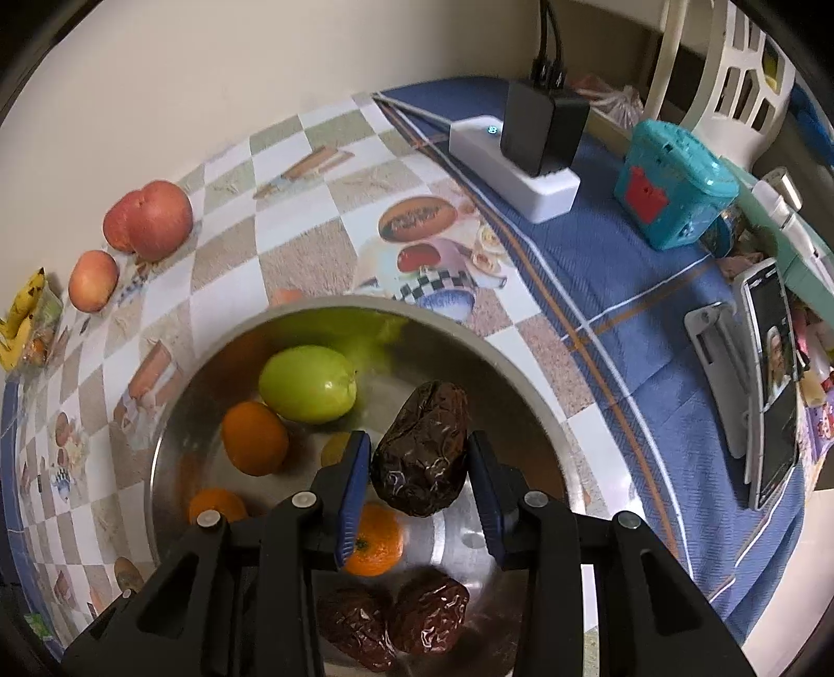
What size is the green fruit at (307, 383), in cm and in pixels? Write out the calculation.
Actual size ≈ 3.7 cm
Edges: (307, 345), (307, 423)
Size in pixels = 423 − 345 = 78 px
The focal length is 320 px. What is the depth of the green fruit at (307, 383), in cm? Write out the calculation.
Depth = focal length × actual size ÷ size in pixels = 320 × 3.7 ÷ 78 = 15.2 cm
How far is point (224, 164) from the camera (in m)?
0.274
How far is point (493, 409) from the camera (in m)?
0.143
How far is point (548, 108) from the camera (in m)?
0.130
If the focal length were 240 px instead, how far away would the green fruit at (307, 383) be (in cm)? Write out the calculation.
Depth = focal length × actual size ÷ size in pixels = 240 × 3.7 ÷ 78 = 11.4 cm
